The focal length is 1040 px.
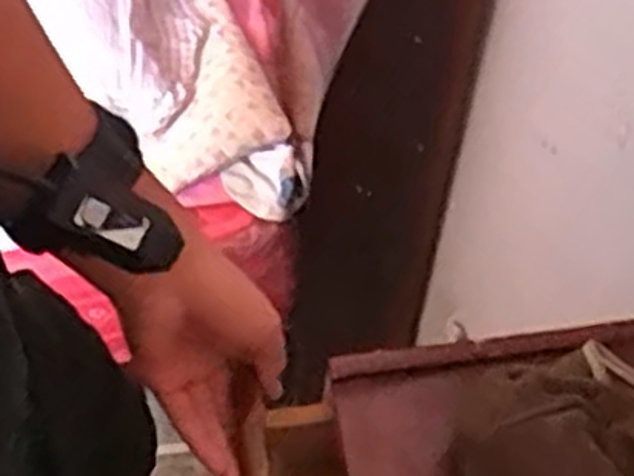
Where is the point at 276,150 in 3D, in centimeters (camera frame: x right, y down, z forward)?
(-4.0, -8.7, 101.8)

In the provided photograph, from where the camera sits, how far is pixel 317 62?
3.465ft

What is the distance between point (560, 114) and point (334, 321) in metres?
0.377

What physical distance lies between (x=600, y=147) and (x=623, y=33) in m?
0.081

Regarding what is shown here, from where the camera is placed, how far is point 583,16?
2.202 ft

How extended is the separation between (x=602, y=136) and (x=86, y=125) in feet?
1.103

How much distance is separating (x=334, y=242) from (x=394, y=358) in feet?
1.273

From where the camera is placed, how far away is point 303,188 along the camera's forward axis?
1041mm

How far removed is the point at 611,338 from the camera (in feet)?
2.029

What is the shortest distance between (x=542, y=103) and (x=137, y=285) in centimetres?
34.9

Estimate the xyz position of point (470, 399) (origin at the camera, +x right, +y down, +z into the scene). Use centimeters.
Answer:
(8.1, 8.5, 55.2)

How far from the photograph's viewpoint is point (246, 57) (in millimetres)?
1069

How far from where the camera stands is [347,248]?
0.993 m

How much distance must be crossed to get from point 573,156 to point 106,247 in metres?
0.381

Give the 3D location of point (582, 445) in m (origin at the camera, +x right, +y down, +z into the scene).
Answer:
(0.132, 0.102, 0.517)

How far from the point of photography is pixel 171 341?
56.9 cm

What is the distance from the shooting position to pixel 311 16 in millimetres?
1067

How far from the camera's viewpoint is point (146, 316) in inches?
21.88
